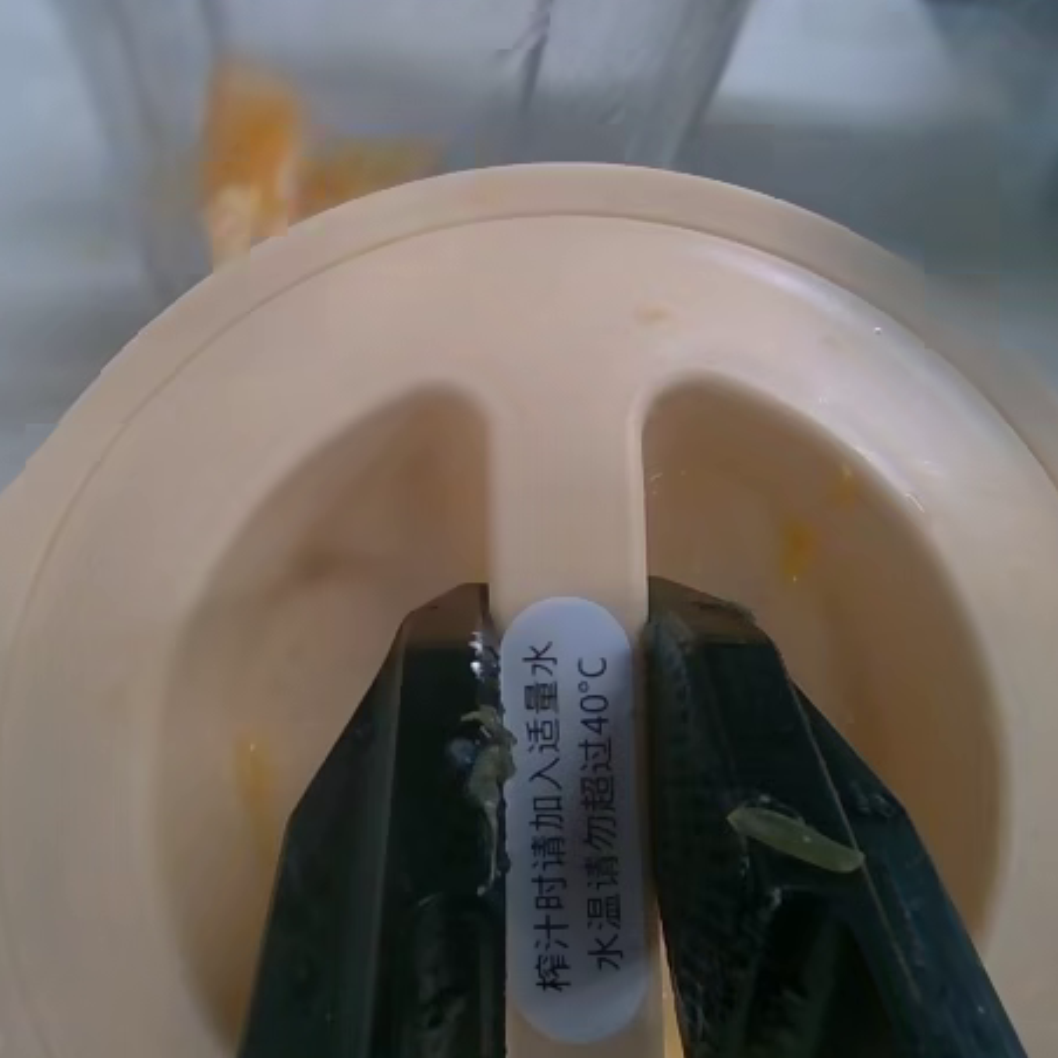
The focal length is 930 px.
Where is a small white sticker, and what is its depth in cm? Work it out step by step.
Position in the image: (576, 944)
Endpoints: (559, 600), (581, 1042)
Apparent size = sqrt((581 - 559)^2 + (1042 - 600)^2) = 443 px
Real size: about 3.7 cm
Depth = focal length * real size / apparent size = 930 * 3.7 / 443 = 7.8 cm
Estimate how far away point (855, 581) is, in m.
0.111
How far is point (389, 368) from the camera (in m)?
0.106
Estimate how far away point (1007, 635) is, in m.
0.101
